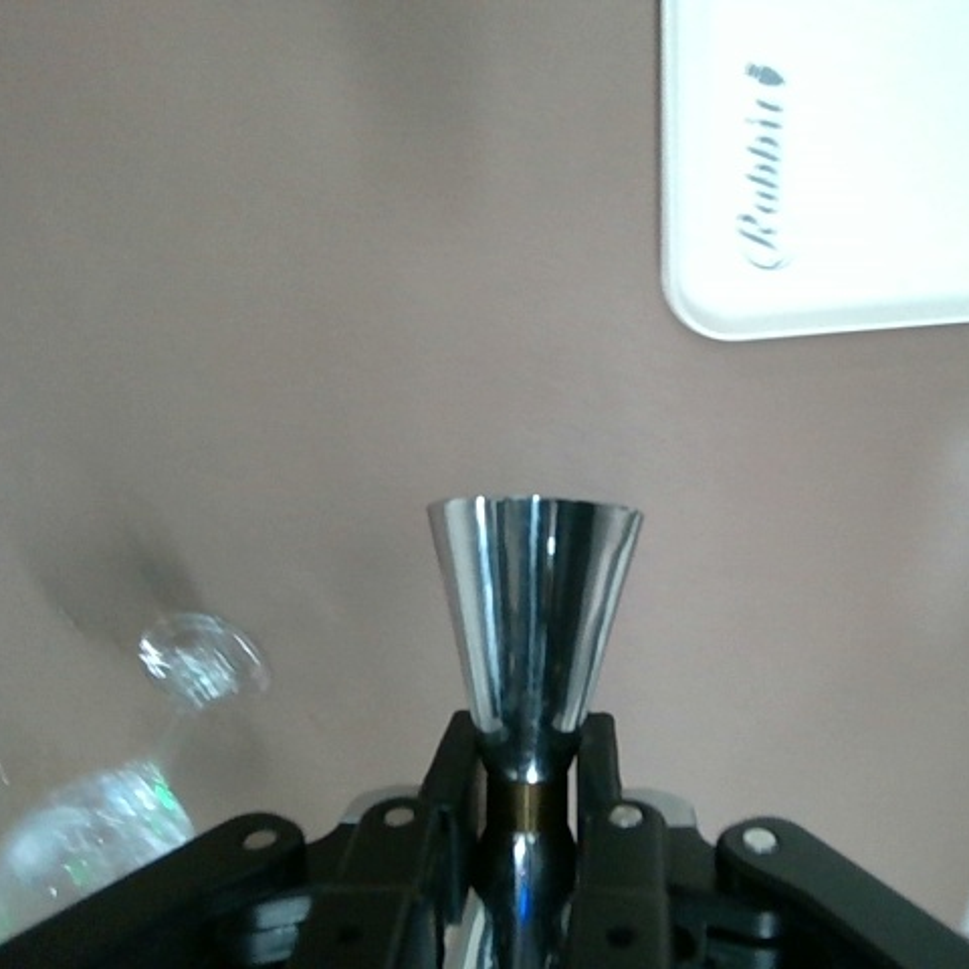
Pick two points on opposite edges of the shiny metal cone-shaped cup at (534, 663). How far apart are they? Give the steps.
True size: about 5.0 cm
Edge pixels: (534, 497), (534, 782)
Size in the image = 782 - 497 = 285 px
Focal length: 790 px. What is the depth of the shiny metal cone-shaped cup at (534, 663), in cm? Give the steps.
Depth = focal length * true size / size in the image = 790 * 5.0 / 285 = 13.9 cm
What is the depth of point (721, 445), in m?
0.415
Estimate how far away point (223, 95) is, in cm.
31.9
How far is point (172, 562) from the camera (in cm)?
43.0
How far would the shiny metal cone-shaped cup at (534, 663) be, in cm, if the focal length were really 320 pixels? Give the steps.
Depth = focal length * true size / size in the image = 320 * 5.0 / 285 = 5.6 cm
